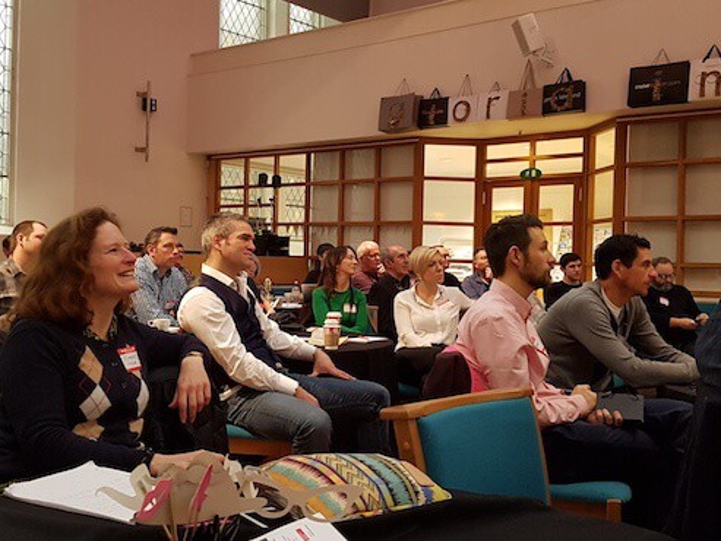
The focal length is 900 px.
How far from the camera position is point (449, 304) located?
596 centimetres

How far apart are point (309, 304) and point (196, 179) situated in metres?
6.60

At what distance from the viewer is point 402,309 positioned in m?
5.87

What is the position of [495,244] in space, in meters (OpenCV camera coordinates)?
(0.48, -0.09, 3.24)

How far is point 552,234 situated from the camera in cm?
1061

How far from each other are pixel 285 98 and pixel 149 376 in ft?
31.7

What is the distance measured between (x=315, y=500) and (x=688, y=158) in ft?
28.4

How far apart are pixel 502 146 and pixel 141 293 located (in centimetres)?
604

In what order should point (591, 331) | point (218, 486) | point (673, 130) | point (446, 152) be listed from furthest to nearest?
point (446, 152), point (673, 130), point (591, 331), point (218, 486)

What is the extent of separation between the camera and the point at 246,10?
13.9m

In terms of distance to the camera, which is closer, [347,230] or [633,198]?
[633,198]

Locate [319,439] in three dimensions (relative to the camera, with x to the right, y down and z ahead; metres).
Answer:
(-0.16, 0.65, 3.42)

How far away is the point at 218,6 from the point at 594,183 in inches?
248

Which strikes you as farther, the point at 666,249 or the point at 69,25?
the point at 69,25

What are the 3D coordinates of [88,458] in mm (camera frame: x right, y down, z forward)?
(-602, 416, 1960)

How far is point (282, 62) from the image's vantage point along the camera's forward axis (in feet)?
38.8

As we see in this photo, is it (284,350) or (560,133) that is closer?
(284,350)

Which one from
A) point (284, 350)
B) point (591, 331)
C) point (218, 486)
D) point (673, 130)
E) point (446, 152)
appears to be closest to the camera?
point (218, 486)

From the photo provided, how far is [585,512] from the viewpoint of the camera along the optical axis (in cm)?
272

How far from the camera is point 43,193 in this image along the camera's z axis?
11563 millimetres

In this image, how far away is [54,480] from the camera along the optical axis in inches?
59.7

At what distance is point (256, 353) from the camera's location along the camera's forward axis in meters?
3.85

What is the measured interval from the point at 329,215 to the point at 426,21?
2815 millimetres
